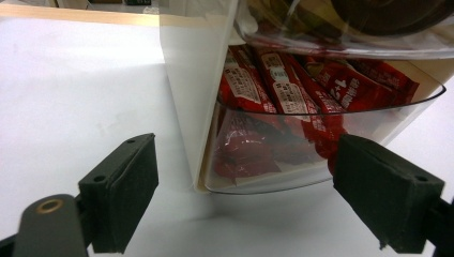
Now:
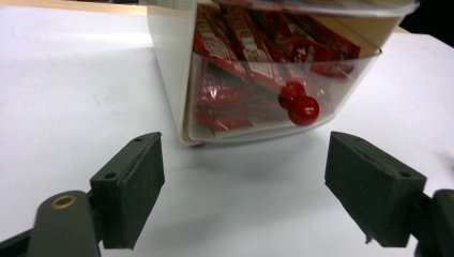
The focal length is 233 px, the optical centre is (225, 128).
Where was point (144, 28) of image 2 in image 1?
[155, 41]
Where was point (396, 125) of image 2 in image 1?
[439, 159]
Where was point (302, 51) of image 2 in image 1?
[341, 83]
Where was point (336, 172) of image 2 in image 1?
on the gripper
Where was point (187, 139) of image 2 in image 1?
[203, 188]
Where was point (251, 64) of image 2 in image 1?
[283, 104]
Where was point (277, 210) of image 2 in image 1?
out of view
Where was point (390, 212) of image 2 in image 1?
on the gripper
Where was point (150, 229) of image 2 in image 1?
out of view
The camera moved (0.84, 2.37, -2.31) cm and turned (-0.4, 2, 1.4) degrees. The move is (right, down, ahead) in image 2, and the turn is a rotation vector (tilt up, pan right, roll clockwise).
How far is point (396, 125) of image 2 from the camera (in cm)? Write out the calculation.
Match in image 1: (439, 159)
Lens distortion: small
Without the rotation = (439, 159) rotated by (0.4, -2, -1.4) degrees = (425, 151)
Disparity in x = 425 - 396 = 29 px
Pixels from centre = 425 - 225 = 200 px
Depth = (focal length * move right - pixels from centre * move ahead) / disparity = (233 * 0.84 - 200 * (-2.31)) / 29 = (195.72 - (-462)) / 29 = 657.72 / 29 = 22.7 cm
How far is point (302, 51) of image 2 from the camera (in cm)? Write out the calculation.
Match in image 1: (341, 83)
Lens distortion: small
Without the rotation = (341, 83) rotated by (0.4, -2, -1.4) degrees = (330, 79)
Disparity in x = 330 - 302 = 28 px
Pixels from centre = 330 - 225 = 105 px
Depth = (focal length * move right - pixels from centre * move ahead) / disparity = (233 * 0.84 - 105 * (-2.31)) / 28 = (195.72 - (-242.55)) / 28 = 438.27 / 28 = 15.7 cm
